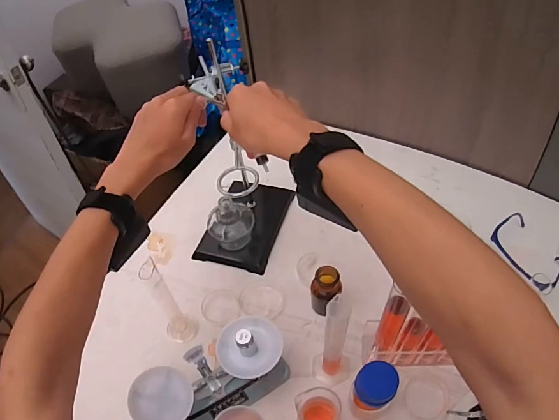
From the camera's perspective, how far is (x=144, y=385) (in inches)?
15.97

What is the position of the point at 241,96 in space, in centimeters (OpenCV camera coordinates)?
(-3.5, -11.3, 37.7)

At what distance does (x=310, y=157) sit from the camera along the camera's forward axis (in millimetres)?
300

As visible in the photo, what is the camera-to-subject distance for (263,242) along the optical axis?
0.660m

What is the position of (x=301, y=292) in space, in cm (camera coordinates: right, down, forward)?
(3.5, 12.6, 59.4)

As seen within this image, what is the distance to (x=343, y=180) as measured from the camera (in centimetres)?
28.0

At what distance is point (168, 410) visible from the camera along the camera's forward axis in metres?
0.386

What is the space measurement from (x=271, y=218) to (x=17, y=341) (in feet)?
1.622

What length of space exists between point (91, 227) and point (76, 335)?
0.330ft

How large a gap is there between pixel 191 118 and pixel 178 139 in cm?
3.2

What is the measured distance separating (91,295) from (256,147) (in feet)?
0.665

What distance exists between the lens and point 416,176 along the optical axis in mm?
789

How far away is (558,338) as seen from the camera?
0.167 metres

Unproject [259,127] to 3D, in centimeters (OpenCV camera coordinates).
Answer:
(-1.7, -7.5, 34.7)

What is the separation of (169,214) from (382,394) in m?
0.523

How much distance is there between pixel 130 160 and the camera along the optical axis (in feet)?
1.288

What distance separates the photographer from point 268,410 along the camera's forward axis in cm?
46.9
